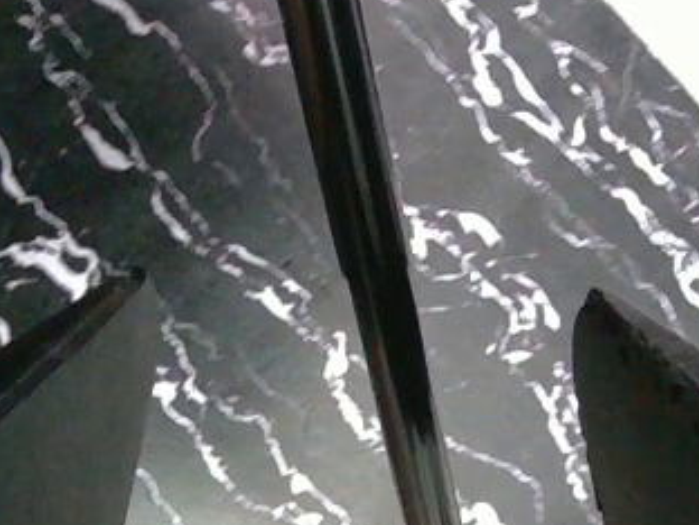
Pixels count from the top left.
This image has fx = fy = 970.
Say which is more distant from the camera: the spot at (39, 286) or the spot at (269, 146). The spot at (269, 146).
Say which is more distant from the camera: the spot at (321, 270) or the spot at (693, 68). The spot at (693, 68).
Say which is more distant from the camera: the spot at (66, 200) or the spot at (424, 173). The spot at (424, 173).
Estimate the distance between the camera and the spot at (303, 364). 438 millimeters.
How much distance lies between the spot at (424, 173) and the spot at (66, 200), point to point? 185 millimeters.
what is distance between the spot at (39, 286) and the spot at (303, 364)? 119 millimeters.
